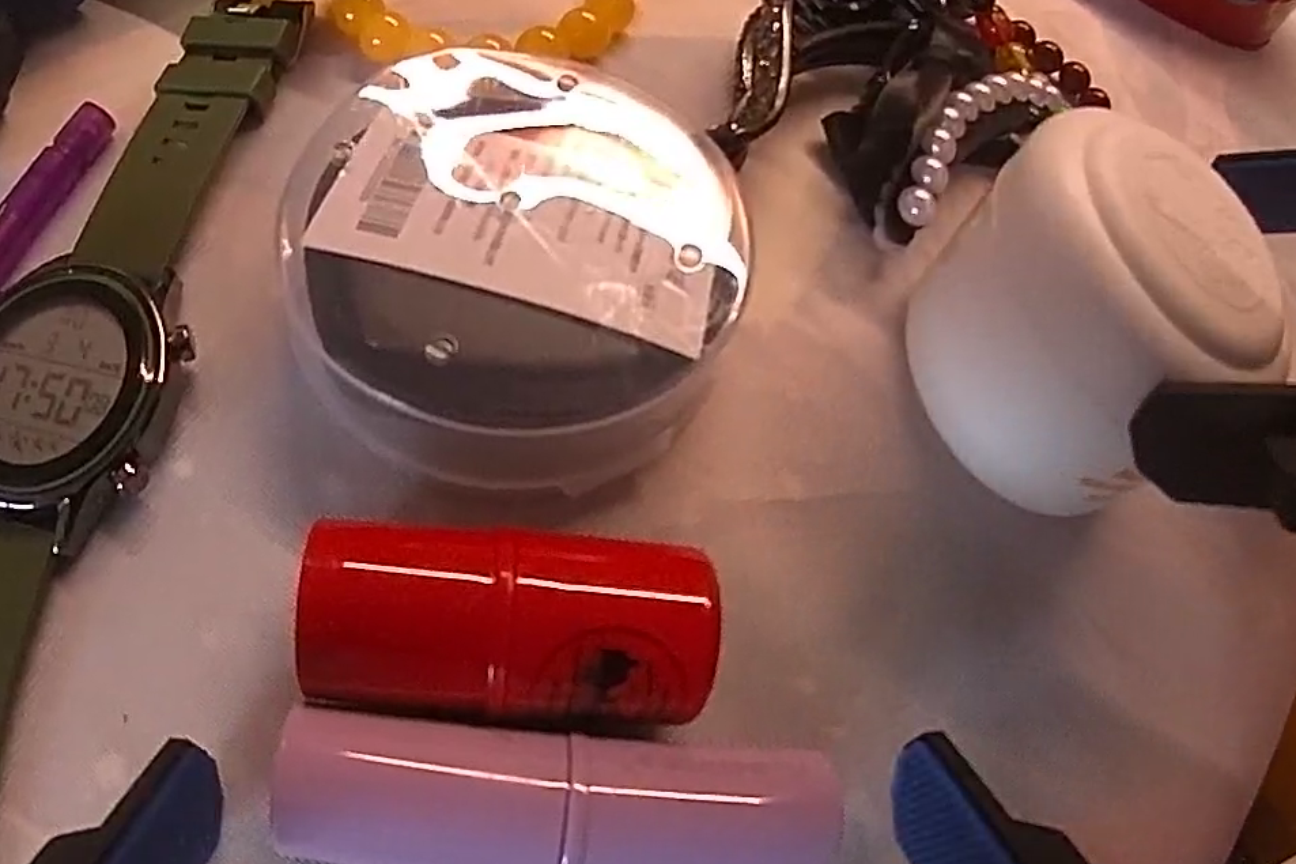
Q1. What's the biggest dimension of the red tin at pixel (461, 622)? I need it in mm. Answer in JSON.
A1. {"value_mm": 54}

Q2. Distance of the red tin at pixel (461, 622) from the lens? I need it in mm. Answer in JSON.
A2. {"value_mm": 103}

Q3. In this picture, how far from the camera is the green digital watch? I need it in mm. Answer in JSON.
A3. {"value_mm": 118}

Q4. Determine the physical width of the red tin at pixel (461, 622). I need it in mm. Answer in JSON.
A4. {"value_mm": 25}

